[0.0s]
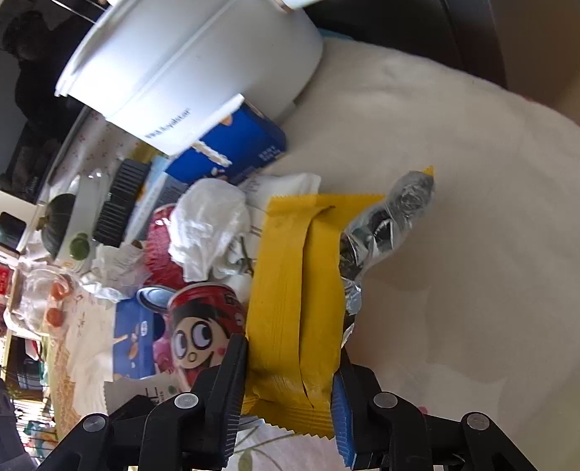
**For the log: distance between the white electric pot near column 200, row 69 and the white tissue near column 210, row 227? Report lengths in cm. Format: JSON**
{"answer_cm": 11.3}

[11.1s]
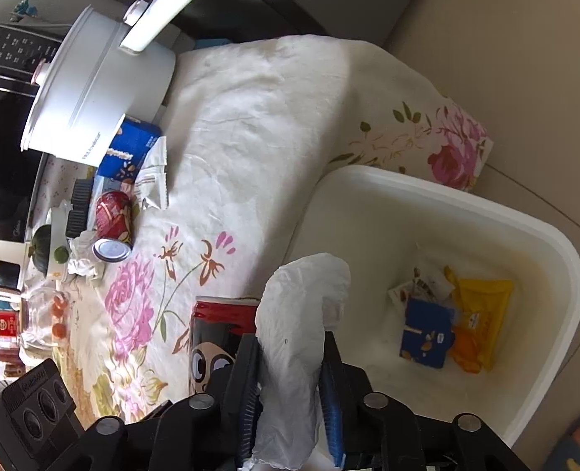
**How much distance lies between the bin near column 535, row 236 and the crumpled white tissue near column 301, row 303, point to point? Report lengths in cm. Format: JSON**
{"answer_cm": 15.6}

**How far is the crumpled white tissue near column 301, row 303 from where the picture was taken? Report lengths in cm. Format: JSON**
{"answer_cm": 9.0}

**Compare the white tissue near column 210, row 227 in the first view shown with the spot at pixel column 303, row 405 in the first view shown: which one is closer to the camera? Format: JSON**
{"answer": "spot at pixel column 303, row 405 in the first view shown"}

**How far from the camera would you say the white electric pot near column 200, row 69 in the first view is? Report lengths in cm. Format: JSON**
{"answer_cm": 19.0}

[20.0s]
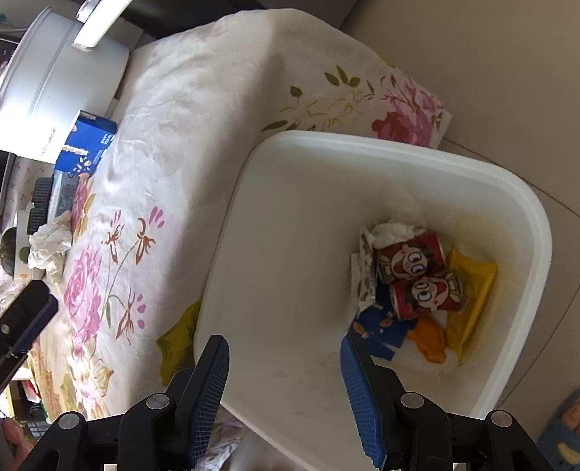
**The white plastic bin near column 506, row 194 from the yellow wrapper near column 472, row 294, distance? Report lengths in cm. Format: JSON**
{"answer_cm": 22.0}

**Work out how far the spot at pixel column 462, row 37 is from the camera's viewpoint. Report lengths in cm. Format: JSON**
{"answer_cm": 36.9}

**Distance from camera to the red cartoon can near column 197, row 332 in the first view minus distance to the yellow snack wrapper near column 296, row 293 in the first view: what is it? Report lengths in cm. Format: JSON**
{"answer_cm": 6.2}

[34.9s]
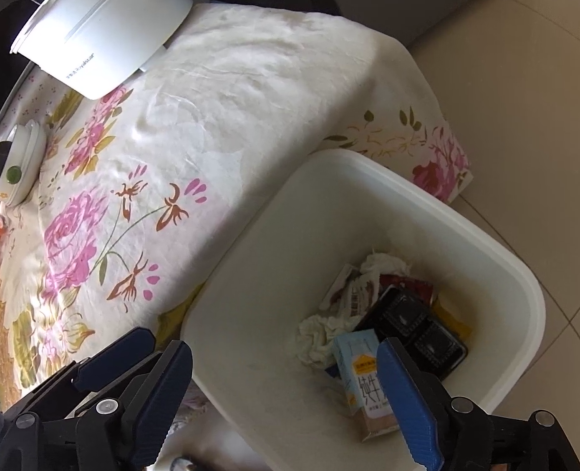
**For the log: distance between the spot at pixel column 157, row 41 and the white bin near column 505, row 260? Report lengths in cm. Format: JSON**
{"answer_cm": 40.6}

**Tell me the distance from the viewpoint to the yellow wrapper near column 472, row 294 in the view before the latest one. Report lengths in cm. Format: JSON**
{"answer_cm": 31.0}

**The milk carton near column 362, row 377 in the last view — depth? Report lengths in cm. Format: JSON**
{"answer_cm": 27.7}

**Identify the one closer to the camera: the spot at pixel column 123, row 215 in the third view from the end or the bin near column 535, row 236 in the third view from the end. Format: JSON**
{"answer": "bin near column 535, row 236 in the third view from the end"}

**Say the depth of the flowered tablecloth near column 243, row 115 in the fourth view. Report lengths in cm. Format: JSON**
{"answer_cm": 20.6}

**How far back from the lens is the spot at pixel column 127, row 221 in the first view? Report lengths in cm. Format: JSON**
{"answer_cm": 29.0}

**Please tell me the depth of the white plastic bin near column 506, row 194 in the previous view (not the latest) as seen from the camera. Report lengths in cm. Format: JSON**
{"answer_cm": 13.5}

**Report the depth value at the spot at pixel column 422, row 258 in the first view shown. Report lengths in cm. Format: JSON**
{"answer_cm": 14.5}

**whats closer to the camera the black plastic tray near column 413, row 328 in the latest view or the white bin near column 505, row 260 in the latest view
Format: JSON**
{"answer": "white bin"}

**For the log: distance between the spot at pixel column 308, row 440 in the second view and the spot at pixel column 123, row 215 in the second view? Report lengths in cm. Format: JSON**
{"answer_cm": 34.0}

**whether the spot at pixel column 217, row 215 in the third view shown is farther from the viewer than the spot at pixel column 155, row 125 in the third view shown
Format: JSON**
{"answer": false}

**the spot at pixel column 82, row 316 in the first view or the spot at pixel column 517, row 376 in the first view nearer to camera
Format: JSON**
{"answer": "spot at pixel column 517, row 376 in the first view"}

